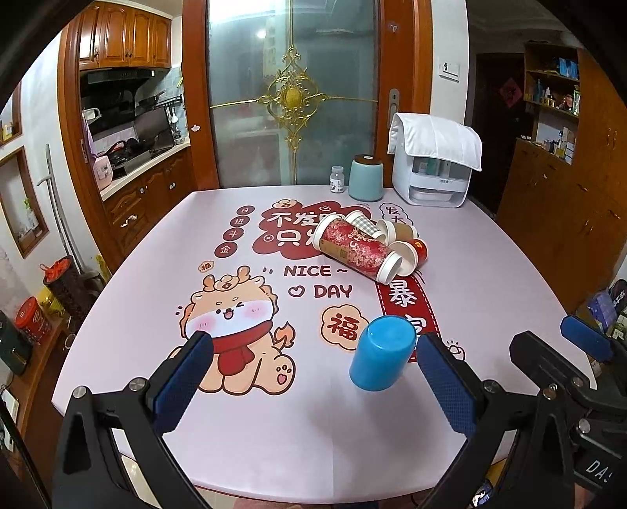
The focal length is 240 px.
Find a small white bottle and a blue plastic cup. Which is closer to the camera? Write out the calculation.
Small white bottle: at (337, 179), depth ≈ 77.3 cm
Blue plastic cup: at (382, 352), depth ≈ 23.9 cm
Compare the depths: 23.9 < 77.3
Closer to the camera: blue plastic cup
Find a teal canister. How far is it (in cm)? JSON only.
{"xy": [365, 178], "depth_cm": 70.0}
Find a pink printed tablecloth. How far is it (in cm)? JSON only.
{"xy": [274, 411], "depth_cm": 27.3}
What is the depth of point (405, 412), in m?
0.264
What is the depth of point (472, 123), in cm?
229.1
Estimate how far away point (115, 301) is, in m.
0.408
